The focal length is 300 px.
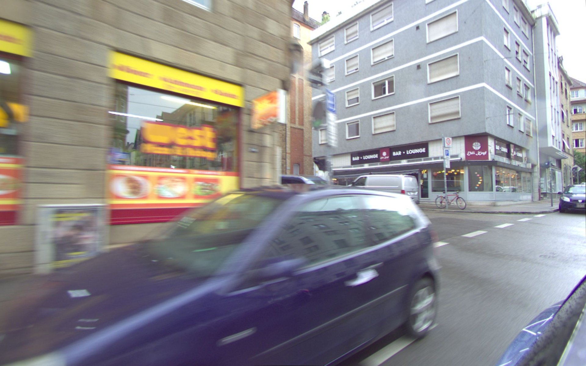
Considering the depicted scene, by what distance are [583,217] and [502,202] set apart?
5.67 m

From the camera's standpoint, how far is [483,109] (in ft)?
60.4

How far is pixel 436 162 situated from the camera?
2028 centimetres

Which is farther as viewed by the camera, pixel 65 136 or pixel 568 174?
pixel 568 174

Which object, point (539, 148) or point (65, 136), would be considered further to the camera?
point (539, 148)

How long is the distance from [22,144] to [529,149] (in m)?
31.3

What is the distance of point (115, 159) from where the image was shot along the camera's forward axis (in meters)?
5.62

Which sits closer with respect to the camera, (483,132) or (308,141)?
(483,132)

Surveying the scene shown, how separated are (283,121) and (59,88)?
391 centimetres

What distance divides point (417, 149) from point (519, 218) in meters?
9.62

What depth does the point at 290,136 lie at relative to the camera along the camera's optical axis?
34.2 meters

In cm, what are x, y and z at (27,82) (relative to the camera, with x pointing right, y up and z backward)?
(-406, 145, -469)

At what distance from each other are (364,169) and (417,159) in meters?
4.27

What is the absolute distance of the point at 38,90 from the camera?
472cm

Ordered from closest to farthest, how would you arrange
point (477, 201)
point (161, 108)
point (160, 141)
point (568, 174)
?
point (160, 141) < point (161, 108) < point (477, 201) < point (568, 174)

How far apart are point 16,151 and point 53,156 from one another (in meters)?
0.57

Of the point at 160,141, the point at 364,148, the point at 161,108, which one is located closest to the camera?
the point at 160,141

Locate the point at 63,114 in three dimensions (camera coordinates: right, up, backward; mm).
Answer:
(-3667, 1014, -4914)

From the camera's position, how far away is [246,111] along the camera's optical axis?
719 centimetres

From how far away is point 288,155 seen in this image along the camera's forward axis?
33974mm

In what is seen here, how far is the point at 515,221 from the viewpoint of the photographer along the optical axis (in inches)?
458

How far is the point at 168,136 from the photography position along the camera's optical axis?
6.27m

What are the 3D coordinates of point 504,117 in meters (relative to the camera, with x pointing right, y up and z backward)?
(14.51, 4.02, -20.35)
